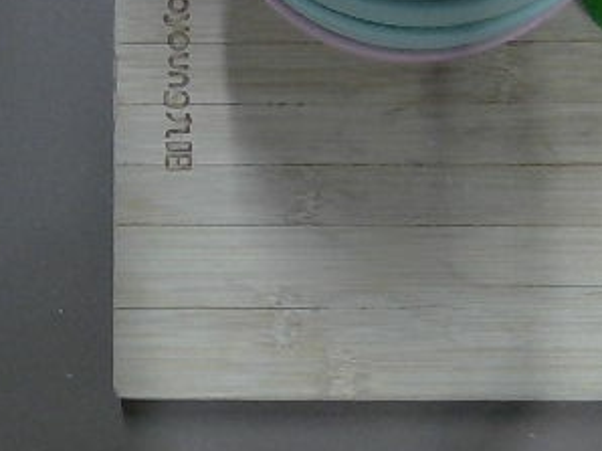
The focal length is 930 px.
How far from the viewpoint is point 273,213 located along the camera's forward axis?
1.140ft

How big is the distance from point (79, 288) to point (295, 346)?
8.6 cm

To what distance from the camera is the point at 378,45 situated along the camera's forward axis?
282mm

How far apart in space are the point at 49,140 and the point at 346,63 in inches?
4.60

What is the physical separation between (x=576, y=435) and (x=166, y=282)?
6.50 inches

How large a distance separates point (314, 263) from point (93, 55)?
117mm

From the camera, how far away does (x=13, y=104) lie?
0.358 m

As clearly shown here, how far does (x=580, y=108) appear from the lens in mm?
353

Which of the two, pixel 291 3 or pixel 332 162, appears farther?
pixel 332 162

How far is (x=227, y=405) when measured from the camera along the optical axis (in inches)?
13.83

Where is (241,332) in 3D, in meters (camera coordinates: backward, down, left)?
(-0.344, 0.040, 0.022)

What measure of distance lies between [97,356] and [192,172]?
0.260ft

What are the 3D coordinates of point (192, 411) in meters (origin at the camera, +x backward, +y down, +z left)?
(-0.351, 0.071, 0.041)

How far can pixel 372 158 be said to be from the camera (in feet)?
1.147

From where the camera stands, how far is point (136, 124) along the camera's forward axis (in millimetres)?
349

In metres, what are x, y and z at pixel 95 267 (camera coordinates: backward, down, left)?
(-0.354, 0.016, 0.079)

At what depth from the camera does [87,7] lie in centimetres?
36.1

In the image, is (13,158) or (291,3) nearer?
(291,3)

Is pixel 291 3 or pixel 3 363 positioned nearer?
pixel 291 3

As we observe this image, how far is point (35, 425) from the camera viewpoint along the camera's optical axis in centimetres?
34.9

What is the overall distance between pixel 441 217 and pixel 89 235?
0.133m
